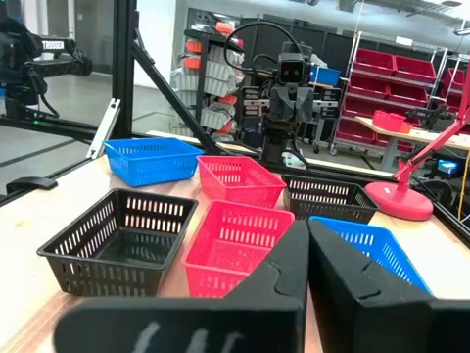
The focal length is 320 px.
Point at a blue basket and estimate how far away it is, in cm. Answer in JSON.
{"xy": [150, 161], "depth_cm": 53.5}
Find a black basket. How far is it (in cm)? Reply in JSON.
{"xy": [111, 253], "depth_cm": 36.0}
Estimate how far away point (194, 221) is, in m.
0.475
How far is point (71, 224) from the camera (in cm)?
31.6
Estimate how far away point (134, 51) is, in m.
0.667
